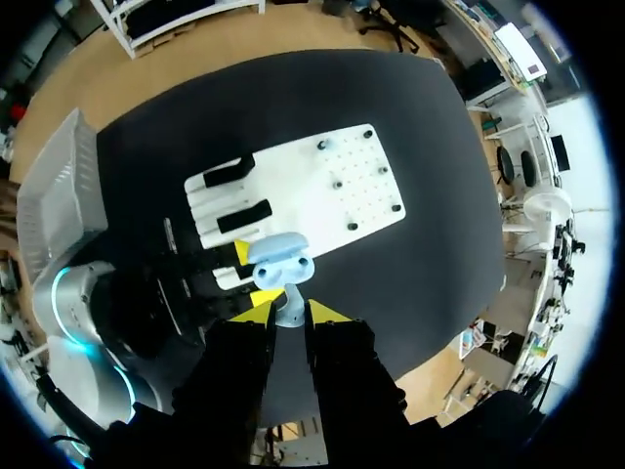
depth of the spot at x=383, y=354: 303 millimeters
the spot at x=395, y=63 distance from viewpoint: 309 millimeters
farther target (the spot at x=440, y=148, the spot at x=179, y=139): The spot at x=440, y=148
